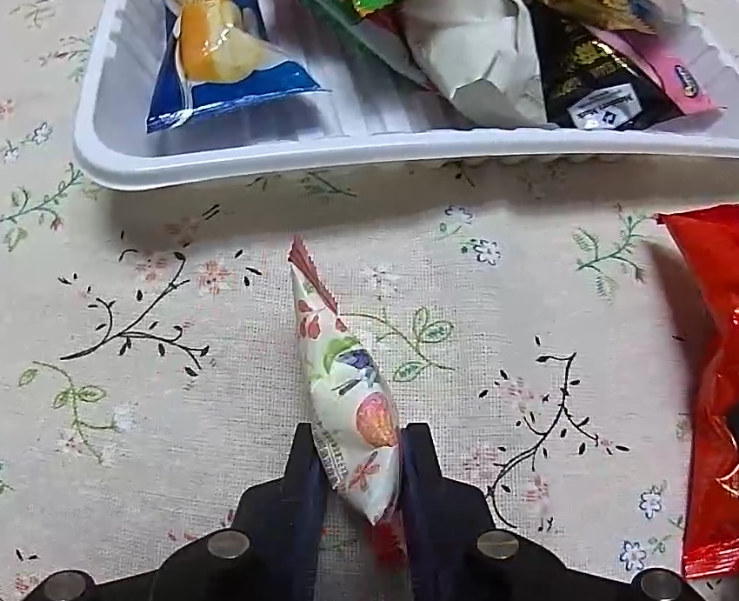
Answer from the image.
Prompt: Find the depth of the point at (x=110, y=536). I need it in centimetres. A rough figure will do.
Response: around 12 cm

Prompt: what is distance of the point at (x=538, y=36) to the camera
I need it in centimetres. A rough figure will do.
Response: around 17 cm

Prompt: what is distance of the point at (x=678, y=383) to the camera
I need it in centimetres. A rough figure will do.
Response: around 15 cm

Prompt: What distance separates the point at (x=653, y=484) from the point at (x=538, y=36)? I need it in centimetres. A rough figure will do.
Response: around 15 cm

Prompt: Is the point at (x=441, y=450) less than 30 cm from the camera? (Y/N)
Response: Y

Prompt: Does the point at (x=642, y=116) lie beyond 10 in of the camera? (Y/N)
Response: N

